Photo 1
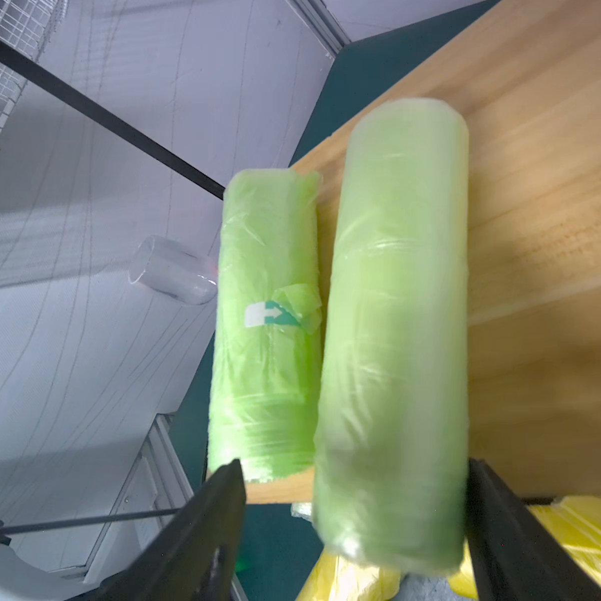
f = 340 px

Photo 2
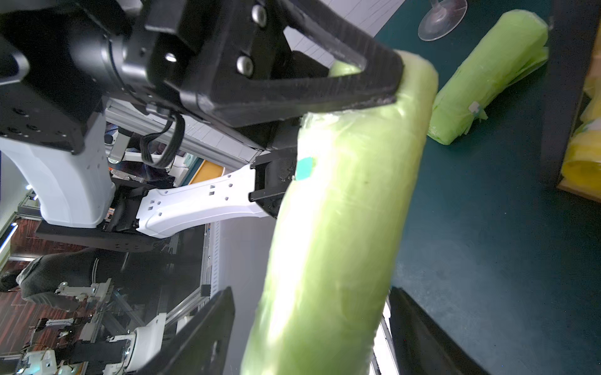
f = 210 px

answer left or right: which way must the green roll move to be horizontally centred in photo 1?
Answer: Left.
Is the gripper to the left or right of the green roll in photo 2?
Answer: Left.
